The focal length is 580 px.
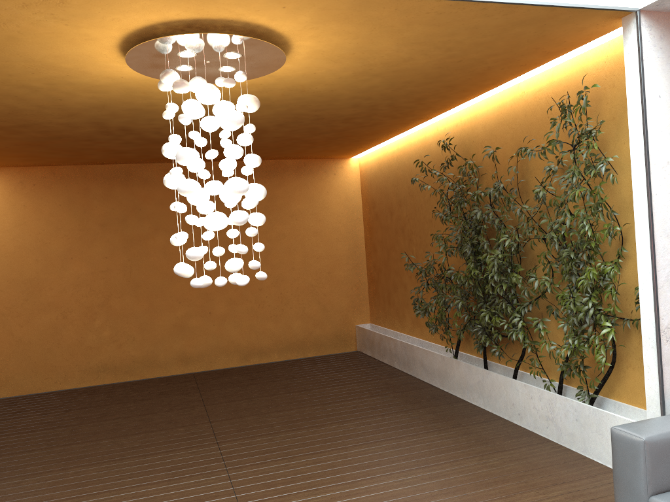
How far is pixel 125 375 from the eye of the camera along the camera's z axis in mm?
8015

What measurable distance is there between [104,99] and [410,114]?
3031 millimetres

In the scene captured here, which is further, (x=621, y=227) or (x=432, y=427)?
(x=432, y=427)

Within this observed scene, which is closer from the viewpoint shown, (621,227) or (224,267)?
(621,227)

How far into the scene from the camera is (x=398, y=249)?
787 centimetres

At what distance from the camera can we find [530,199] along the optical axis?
16.6 ft

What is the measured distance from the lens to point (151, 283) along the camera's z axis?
812 centimetres

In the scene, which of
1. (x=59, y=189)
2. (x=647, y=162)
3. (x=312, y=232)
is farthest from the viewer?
(x=312, y=232)

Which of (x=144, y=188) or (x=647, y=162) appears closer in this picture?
(x=647, y=162)

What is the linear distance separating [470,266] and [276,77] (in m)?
2.34

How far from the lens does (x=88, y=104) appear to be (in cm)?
479

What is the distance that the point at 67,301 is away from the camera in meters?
7.80

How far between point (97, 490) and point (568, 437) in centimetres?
356

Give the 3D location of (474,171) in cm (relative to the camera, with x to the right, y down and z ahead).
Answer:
(127, -73, 531)

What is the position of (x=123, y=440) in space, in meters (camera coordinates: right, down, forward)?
(-1.98, 1.77, 5.42)

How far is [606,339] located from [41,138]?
5.61 metres

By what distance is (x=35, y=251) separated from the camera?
25.2 feet

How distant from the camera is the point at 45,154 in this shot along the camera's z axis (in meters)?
6.90

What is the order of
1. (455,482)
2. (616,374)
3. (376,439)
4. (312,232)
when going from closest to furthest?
(455,482)
(616,374)
(376,439)
(312,232)

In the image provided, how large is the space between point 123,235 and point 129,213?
32cm

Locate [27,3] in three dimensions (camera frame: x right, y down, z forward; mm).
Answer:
(-1515, -1219, 2856)

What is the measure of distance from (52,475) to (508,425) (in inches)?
150

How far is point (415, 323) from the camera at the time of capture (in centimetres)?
753
